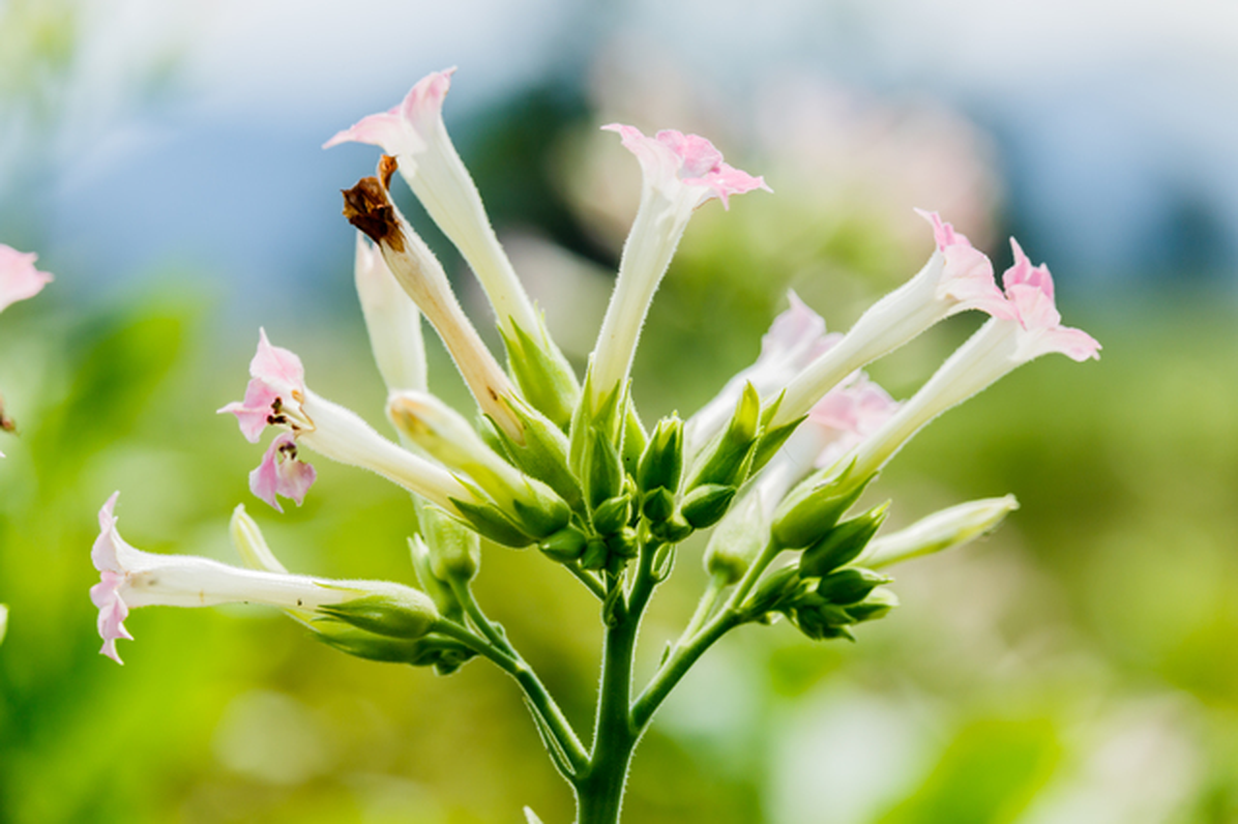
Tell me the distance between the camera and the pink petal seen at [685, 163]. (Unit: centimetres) approximately 20.0 centimeters
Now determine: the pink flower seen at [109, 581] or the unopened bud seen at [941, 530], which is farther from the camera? the unopened bud
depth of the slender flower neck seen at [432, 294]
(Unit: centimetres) approximately 20.3 centimeters
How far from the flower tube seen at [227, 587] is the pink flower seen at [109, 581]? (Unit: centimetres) approximately 1.6 centimeters
